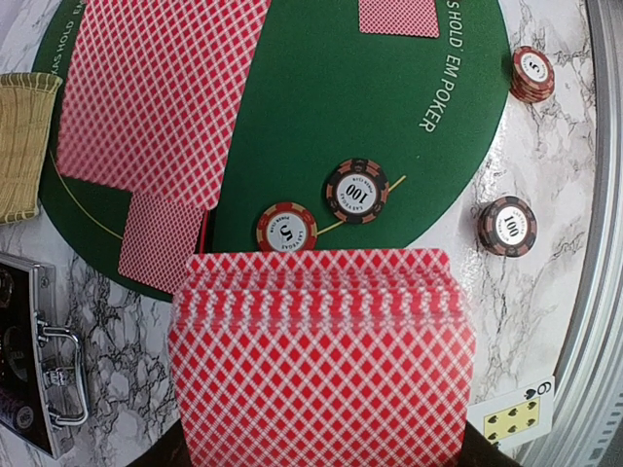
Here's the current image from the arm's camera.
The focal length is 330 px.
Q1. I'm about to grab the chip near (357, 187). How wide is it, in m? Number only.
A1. 0.042

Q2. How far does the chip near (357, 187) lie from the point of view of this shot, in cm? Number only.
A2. 21.3

